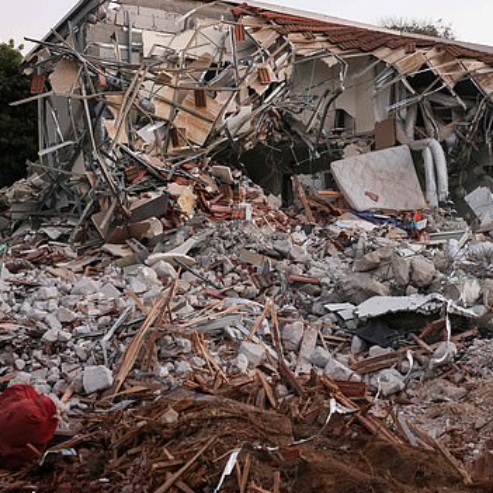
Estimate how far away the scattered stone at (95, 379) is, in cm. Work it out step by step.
Endpoints: (81, 379), (113, 379)
Real size ≈ 24.9 cm
Apparent size = 113 − 81 = 32 px
Focal length ≈ 700 px
Depth = focal length × real size / apparent size = 700 × 24.9 / 32 = 544.7 cm
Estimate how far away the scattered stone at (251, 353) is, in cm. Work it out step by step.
Endpoints: (239, 353), (266, 353)
Real size ≈ 23.9 cm
Apparent size = 266 − 239 = 27 px
Depth = focal length × real size / apparent size = 700 × 23.9 / 27 = 619.6 cm
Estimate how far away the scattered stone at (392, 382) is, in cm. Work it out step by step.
Endpoints: (375, 383), (405, 383)
Real size ≈ 26.4 cm
Apparent size = 405 − 375 = 30 px
Depth = focal length × real size / apparent size = 700 × 26.4 / 30 = 616.0 cm
